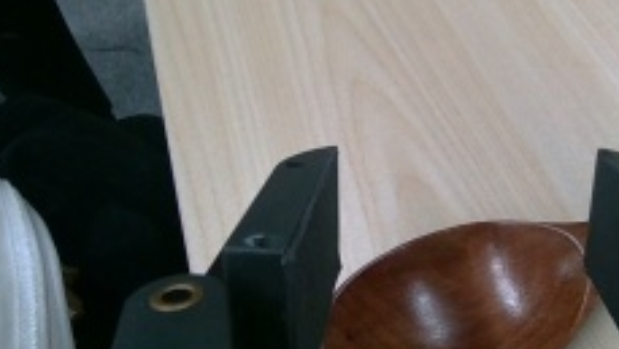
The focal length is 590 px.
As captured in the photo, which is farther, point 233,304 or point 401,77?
point 401,77

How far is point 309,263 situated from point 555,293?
74 millimetres

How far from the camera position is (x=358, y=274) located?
0.144 meters

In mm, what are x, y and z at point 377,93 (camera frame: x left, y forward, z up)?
(-23, 193, 27)

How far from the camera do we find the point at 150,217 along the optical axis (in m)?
0.302

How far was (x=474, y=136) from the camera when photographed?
172 millimetres

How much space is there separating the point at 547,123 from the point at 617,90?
24mm

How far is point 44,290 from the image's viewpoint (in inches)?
8.97

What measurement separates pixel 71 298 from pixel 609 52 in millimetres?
216

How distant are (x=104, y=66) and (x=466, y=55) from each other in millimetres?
1229

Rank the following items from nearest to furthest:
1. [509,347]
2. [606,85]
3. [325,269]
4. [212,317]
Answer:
[212,317] < [325,269] < [509,347] < [606,85]

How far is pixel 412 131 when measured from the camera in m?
0.181

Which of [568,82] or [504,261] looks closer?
[504,261]

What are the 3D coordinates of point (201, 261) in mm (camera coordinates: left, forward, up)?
(31, 183, -25)

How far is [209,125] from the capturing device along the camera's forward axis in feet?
0.691

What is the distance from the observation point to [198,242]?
0.613 ft

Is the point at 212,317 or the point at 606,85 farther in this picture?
the point at 606,85

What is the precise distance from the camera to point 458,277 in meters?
0.139

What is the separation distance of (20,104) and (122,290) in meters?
0.139

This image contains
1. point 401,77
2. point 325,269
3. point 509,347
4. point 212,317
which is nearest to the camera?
point 212,317

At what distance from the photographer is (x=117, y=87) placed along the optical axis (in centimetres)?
125.6

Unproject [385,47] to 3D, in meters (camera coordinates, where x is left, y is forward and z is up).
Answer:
(-0.027, 0.202, 0.044)

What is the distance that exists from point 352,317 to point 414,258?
0.021 meters
